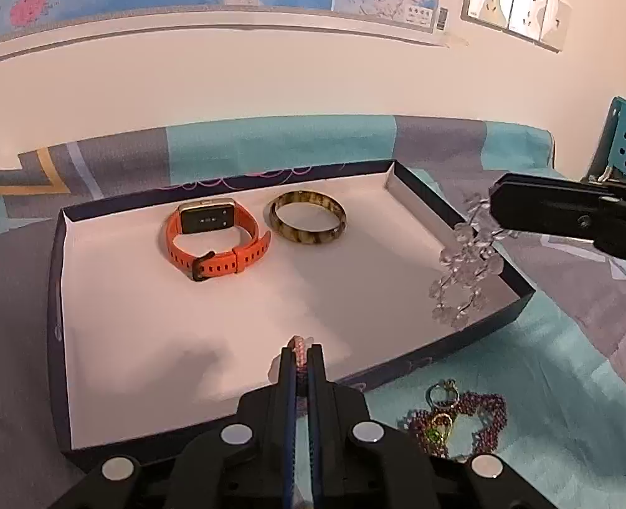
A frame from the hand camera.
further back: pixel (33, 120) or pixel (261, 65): pixel (261, 65)
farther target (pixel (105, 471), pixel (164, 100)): pixel (164, 100)
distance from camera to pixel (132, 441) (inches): 5.2
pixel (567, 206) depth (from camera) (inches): 4.6
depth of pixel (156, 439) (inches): 5.4
